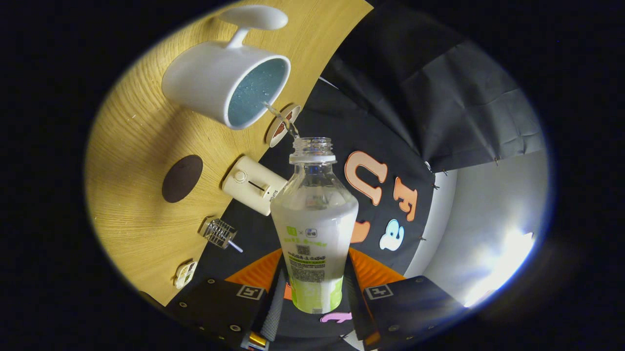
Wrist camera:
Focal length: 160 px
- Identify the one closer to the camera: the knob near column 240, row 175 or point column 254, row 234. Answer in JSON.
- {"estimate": "knob near column 240, row 175"}
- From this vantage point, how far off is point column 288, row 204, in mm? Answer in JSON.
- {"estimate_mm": 87}
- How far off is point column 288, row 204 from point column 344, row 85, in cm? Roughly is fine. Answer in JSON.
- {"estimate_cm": 102}
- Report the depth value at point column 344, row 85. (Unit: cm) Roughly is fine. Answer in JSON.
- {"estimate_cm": 81}
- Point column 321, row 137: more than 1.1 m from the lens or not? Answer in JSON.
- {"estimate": false}
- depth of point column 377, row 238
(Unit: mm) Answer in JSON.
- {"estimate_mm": 786}
